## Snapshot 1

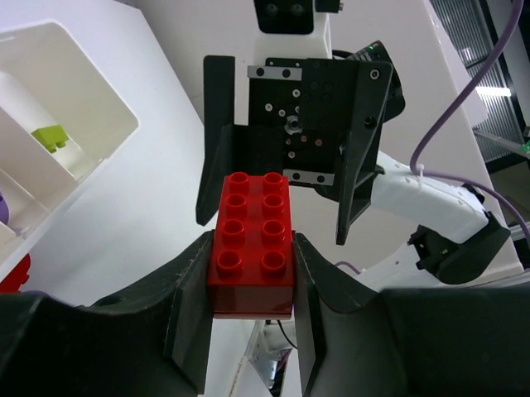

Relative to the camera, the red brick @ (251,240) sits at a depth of 13.0 centimeters.
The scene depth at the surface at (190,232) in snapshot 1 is 57.7 centimeters.
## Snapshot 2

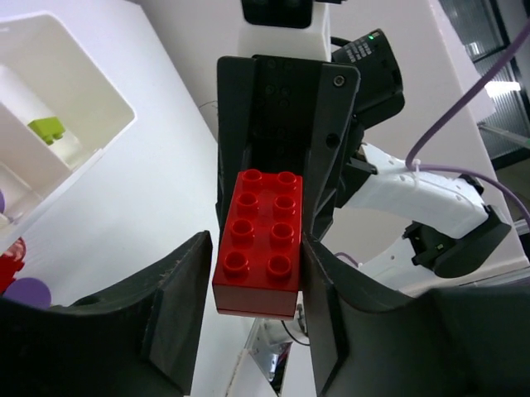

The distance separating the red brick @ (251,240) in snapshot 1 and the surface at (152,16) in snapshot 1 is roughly 86.3 centimeters.
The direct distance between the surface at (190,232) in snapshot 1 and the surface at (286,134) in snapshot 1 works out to 36.8 centimeters.
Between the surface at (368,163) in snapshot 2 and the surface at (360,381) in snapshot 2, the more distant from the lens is the surface at (368,163) in snapshot 2.
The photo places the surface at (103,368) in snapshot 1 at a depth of 5.0 centimeters.
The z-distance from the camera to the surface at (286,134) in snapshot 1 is 26.1 centimeters.
